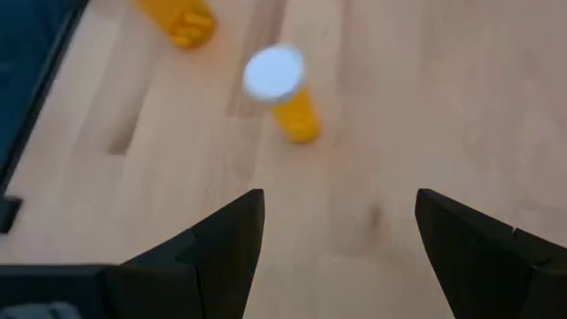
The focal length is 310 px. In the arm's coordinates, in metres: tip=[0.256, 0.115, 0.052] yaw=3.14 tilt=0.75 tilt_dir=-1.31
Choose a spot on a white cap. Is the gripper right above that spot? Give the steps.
White cap: at (274, 72)
Where the gripper would land: (356, 222)
Error right in the image ≈ -0.025 m
Error up in the image ≈ 0.055 m
Image right, in the arm's axes = (cos(yaw), sin(yaw)) = (cos(3.14), sin(3.14)) = (-1.000, 0.002)
Image up, in the arm's axes = (-sin(yaw), cos(yaw)) = (-0.002, -1.000)
Move = error right * image right + error up * image up = -0.025 * (-1.000, 0.002) + 0.055 * (-0.002, -1.000) = (0.025, -0.055) m
New position = tip + move = (0.256, 0.115) + (0.025, -0.055) = (0.281, 0.060) m
Distance to move = sqrt(0.025^2 + (-0.055)^2) = 0.060 m
Lined up (within 0.02 m)? 0.060 >= 0.02, so no
